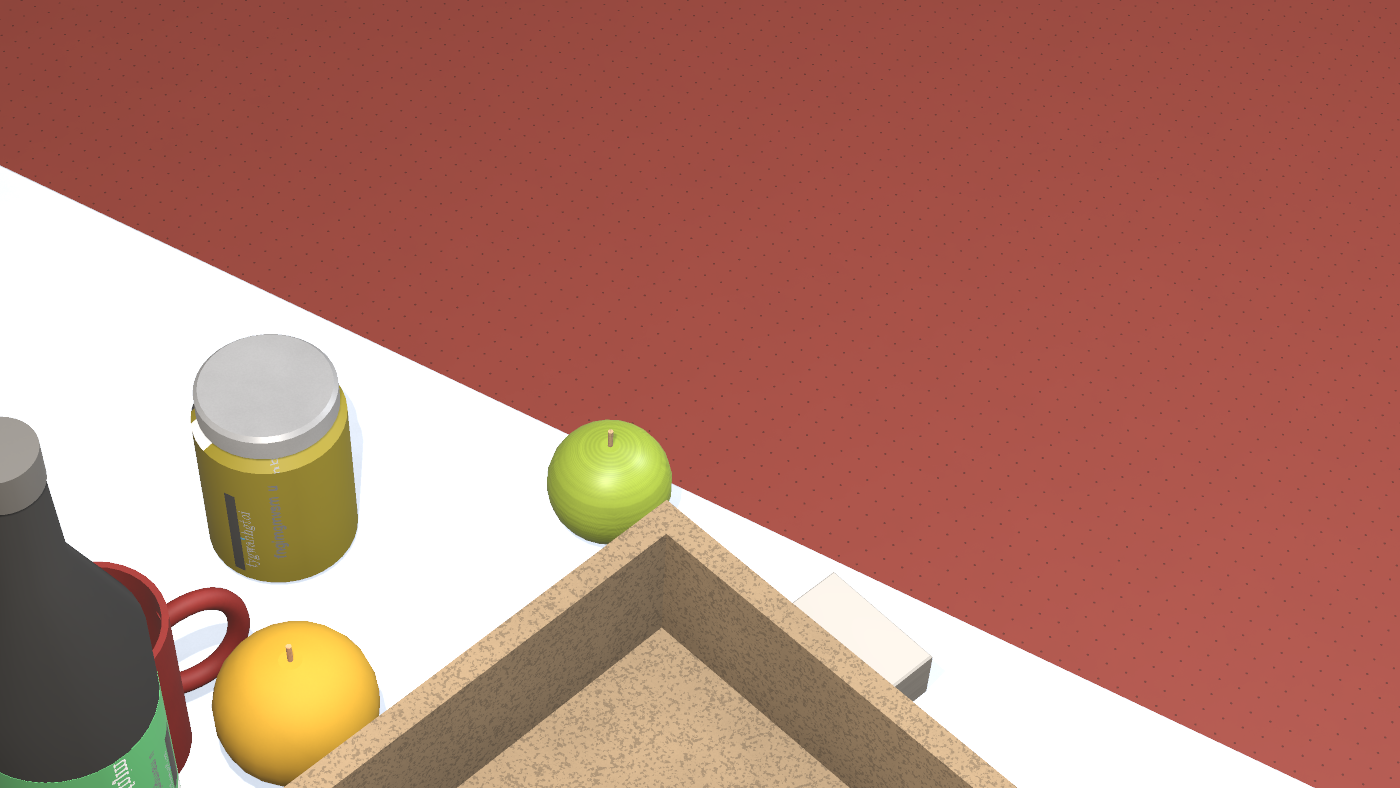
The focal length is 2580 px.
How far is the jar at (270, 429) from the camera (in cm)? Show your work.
Physical size ≈ 12.0 cm
Endpoints: (255, 335), (296, 580)
Size in pixels = √((296 - 255)² + (580 - 335)²) = 248 px
Distance = focal length · physical size / size in pixels = 2580 · 12.0 / 248 = 124.8 cm
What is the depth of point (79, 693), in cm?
94.5
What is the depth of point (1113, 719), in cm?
119.2
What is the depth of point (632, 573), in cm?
115.5
